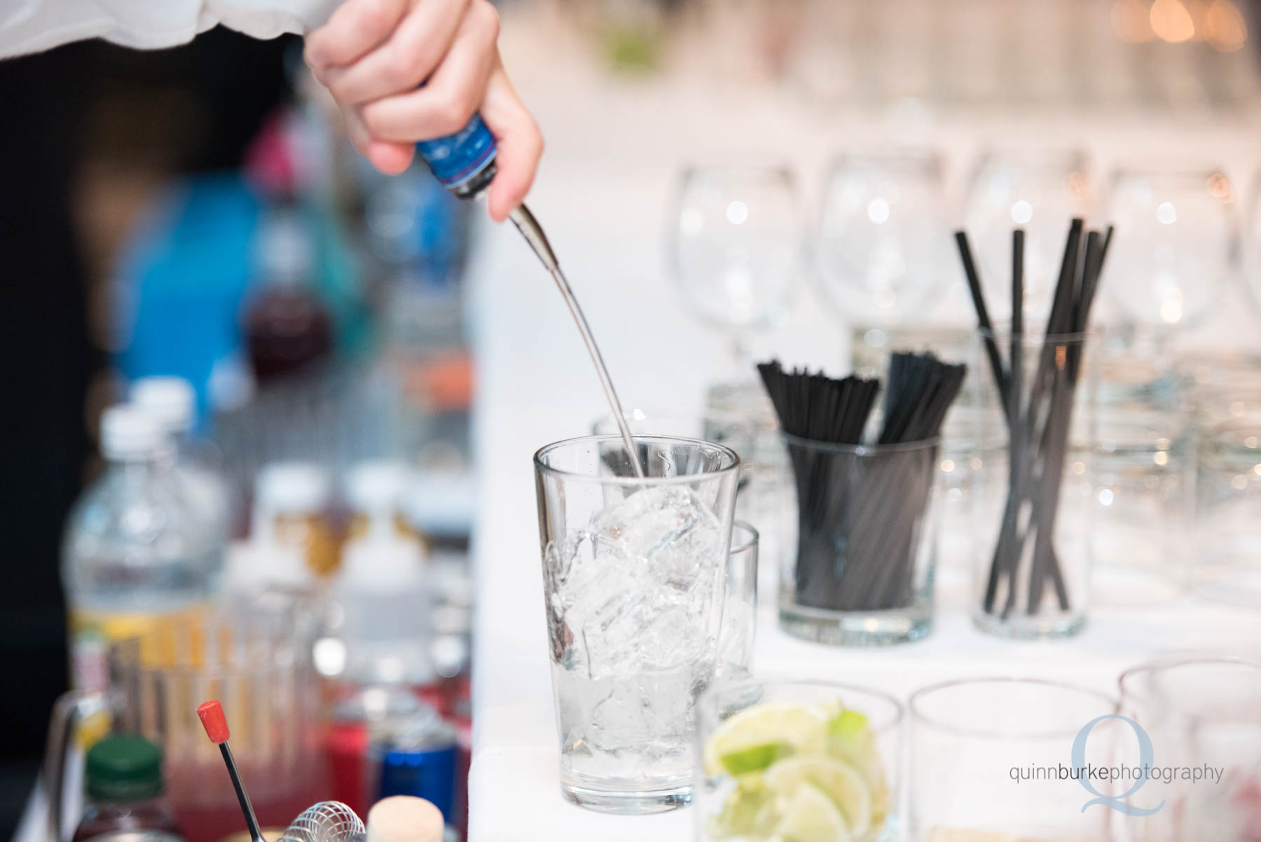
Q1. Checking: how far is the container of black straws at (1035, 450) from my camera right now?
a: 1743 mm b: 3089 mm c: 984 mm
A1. c

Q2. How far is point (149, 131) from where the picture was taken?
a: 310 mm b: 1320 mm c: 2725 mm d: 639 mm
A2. c

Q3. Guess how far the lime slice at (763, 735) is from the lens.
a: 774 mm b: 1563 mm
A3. a

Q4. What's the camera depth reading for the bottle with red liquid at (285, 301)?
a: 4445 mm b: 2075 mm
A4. b

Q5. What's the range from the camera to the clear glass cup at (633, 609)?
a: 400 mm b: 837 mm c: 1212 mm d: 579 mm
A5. b

